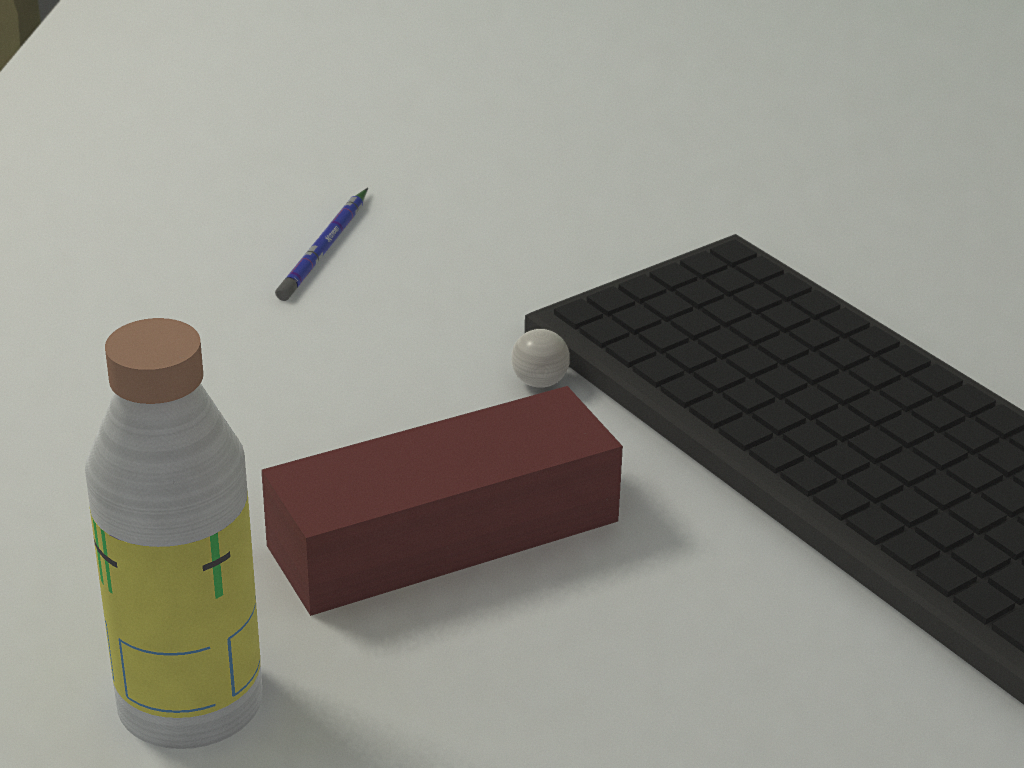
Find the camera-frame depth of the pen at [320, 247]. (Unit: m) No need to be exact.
0.96m.
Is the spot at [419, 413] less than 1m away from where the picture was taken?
Yes.
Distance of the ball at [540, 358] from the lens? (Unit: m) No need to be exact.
0.86m.
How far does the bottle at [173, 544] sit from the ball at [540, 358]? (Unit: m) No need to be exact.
0.26m.
